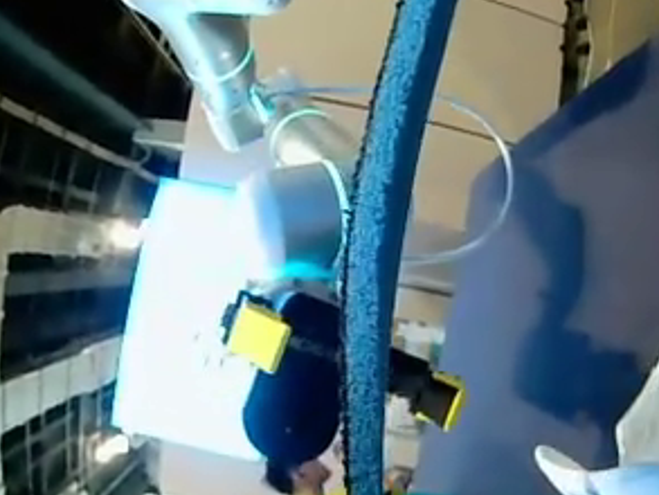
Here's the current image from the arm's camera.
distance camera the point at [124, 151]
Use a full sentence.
Measured from the camera, the point at [124, 151] is 6177 millimeters away.
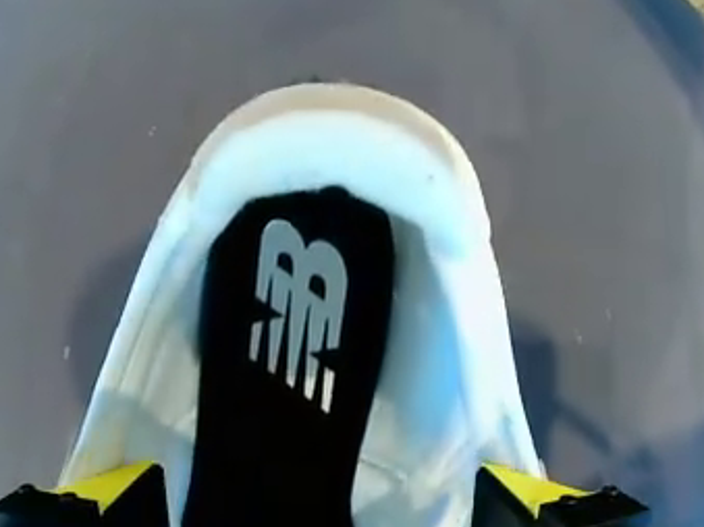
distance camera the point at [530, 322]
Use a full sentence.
Measured from the camera, the point at [530, 322] is 192 millimeters away.
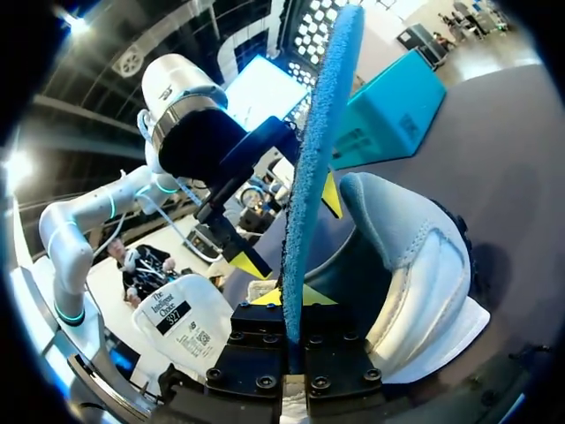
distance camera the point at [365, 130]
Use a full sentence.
Measured from the camera, the point at [365, 130] is 311 millimeters away.
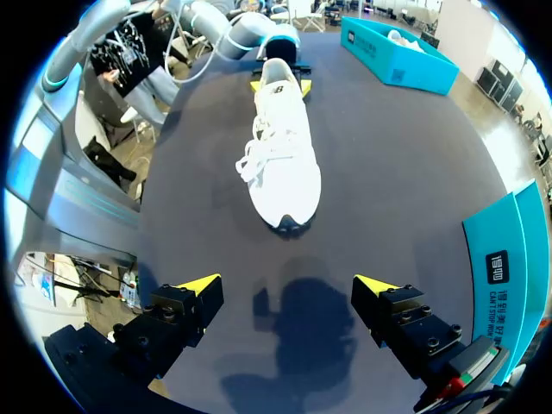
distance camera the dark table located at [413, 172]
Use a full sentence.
Measured from the camera, the dark table located at [413, 172] is 270 millimeters away.
